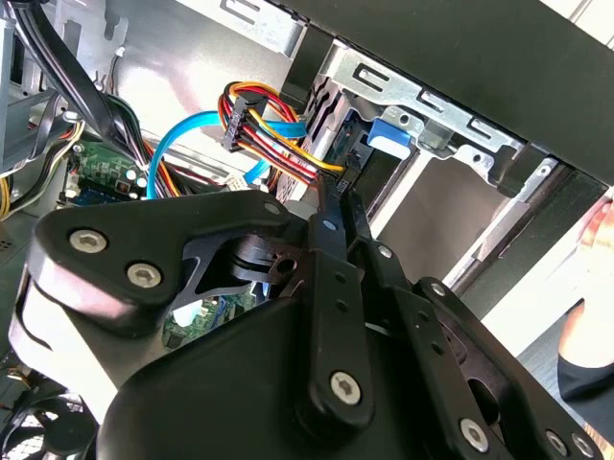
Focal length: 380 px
Give me the depth of the spot at x=499, y=117. Answer in inches. A rough figure will do. Spell it out. five inches
What distance is the spot at x=179, y=266 from the camera at? Answer in inches. A rough figure will do. Spell it out. three inches
I'd like the distance from the camera to the spot at x=344, y=284. Answer in inches. A rough figure will do. Spell it out. four inches
